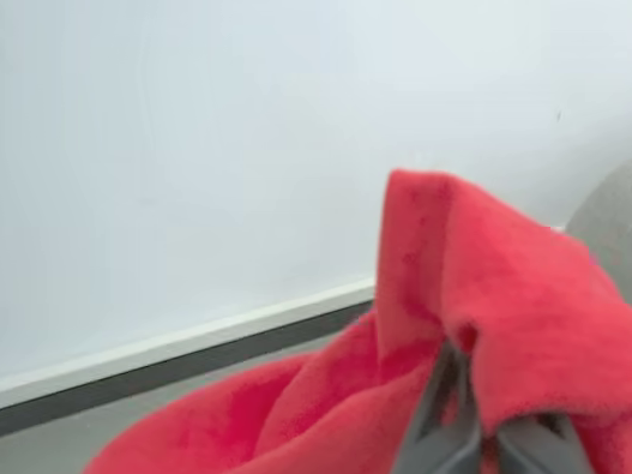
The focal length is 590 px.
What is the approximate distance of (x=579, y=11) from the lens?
0.64 meters

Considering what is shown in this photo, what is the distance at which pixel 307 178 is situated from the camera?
633 millimetres

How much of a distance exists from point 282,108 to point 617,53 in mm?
431

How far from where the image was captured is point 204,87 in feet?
1.79

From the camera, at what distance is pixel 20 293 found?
0.59 m

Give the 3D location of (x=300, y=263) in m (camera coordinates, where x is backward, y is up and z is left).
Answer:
(-0.693, -0.030, 0.015)

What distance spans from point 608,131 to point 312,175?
1.428 feet

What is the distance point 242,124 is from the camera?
1.886ft

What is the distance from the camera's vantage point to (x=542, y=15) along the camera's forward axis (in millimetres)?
623

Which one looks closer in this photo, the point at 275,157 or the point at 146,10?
the point at 146,10

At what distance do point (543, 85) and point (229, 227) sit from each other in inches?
15.52

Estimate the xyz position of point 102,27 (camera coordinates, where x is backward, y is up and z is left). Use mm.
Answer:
(-495, 152, 150)

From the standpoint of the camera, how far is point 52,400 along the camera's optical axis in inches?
25.97

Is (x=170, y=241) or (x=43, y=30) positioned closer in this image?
(x=43, y=30)

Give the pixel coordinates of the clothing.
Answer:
[545,312]

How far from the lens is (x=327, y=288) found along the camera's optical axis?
28.74 inches

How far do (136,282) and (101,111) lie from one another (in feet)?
0.57

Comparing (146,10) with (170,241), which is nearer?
(146,10)
